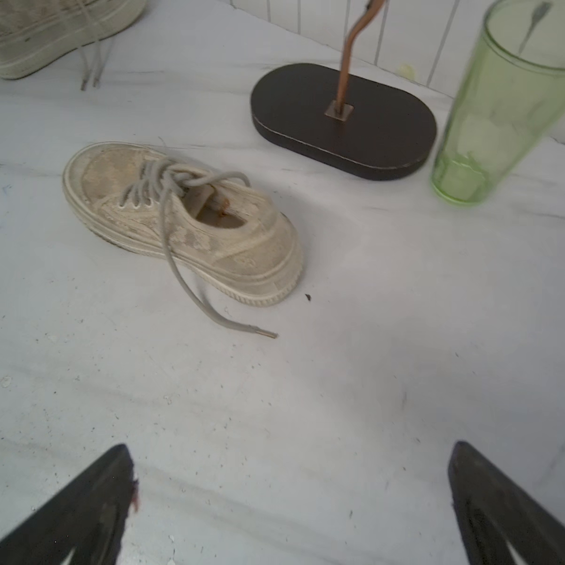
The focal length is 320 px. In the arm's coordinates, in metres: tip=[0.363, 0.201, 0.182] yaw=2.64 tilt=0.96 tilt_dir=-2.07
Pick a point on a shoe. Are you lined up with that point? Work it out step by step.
Shoe: at (223, 232)
Where the gripper would land if lowered vertically: (292, 466)
Error right in the image ≈ -0.051 m
Error up in the image ≈ 0.141 m
Image right, in the arm's axes = (cos(yaw), sin(yaw)) = (cos(2.64), sin(2.64)) = (-0.877, 0.481)
Image up, in the arm's axes = (-sin(yaw), cos(yaw)) = (-0.481, -0.877)
Move = error right * image right + error up * image up = -0.051 * (-0.877, 0.481) + 0.141 * (-0.481, -0.877) = (-0.023, -0.148) m
Target = tip + move = (0.363, 0.201) + (-0.023, -0.148) = (0.340, 0.053) m
Distance to move = sqrt((-0.023)^2 + (-0.148)^2) = 0.150 m
Lined up (within 0.02 m)? 0.150 >= 0.02, so no
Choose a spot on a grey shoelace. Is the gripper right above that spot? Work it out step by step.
Grey shoelace: at (161, 181)
Where the gripper would land if lowered vertically: (292, 466)
Error right in the image ≈ -0.106 m
Error up in the image ≈ 0.186 m
Image right, in the arm's axes = (cos(yaw), sin(yaw)) = (cos(2.64), sin(2.64)) = (-0.877, 0.481)
Image up, in the arm's axes = (-sin(yaw), cos(yaw)) = (-0.481, -0.877)
Move = error right * image right + error up * image up = -0.106 * (-0.877, 0.481) + 0.186 * (-0.481, -0.877) = (0.003, -0.214) m
Target = tip + move = (0.363, 0.201) + (0.003, -0.214) = (0.366, -0.013) m
Distance to move = sqrt(0.003^2 + (-0.214)^2) = 0.214 m
Lined up (within 0.02 m)? 0.214 >= 0.02, so no
